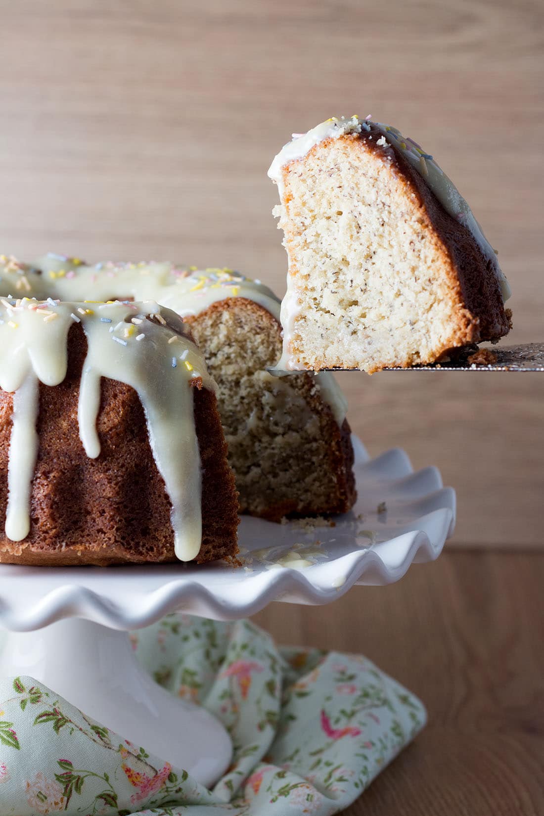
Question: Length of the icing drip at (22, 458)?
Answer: approximately 6 centimeters

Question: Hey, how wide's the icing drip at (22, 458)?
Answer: approximately 1 centimeter

